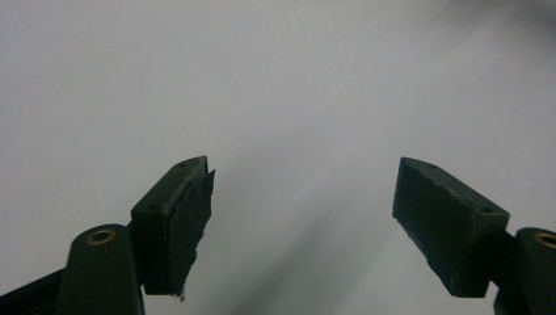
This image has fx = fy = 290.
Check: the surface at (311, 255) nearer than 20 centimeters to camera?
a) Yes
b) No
a)
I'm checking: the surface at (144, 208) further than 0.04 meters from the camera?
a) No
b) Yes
b)
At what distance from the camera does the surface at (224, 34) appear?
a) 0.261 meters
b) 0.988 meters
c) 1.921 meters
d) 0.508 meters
a)
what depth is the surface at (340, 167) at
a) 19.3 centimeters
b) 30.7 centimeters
a)
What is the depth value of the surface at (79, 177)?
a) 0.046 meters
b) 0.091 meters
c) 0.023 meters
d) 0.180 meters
d)
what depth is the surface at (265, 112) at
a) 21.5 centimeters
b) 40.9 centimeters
a)
